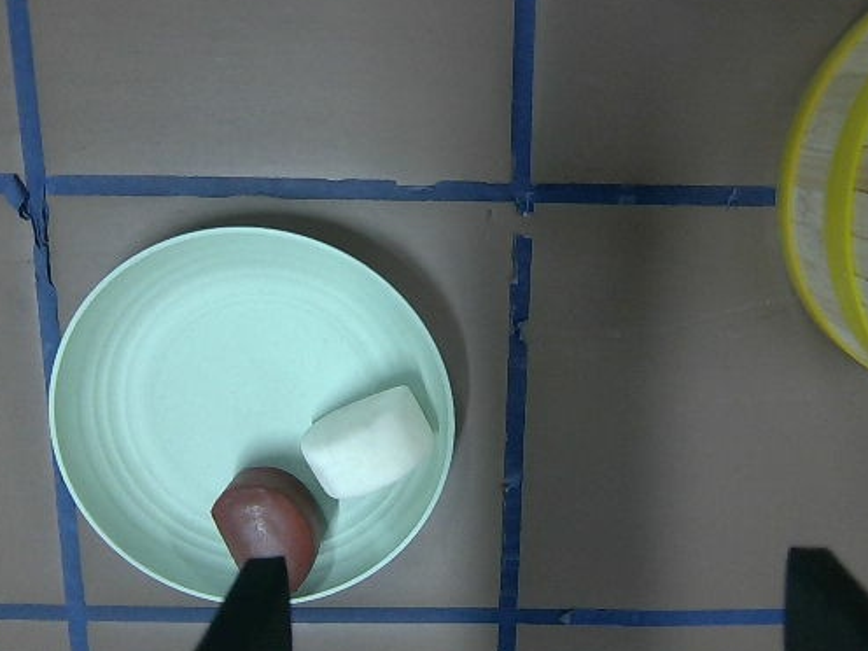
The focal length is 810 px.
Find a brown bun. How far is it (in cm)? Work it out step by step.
Pixel: (268, 518)
Endpoints: (219, 499), (319, 545)
Size in the image = √((319 − 219)² + (545 − 499)²) = 110 px
Actual size ≈ 5.5 cm
Depth = focal length × actual size ÷ size in the image = 810 × 5.5 ÷ 110 = 40.5 cm
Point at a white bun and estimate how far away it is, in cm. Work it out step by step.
Pixel: (366, 443)
Endpoints: (314, 472), (424, 417)
Size in the image = √((424 − 314)² + (472 − 417)²) = 123 px
Actual size ≈ 5.9 cm
Depth = focal length × actual size ÷ size in the image = 810 × 5.9 ÷ 123 = 38.9 cm
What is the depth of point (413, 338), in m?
0.405
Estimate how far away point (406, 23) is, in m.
0.387
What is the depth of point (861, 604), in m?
0.125
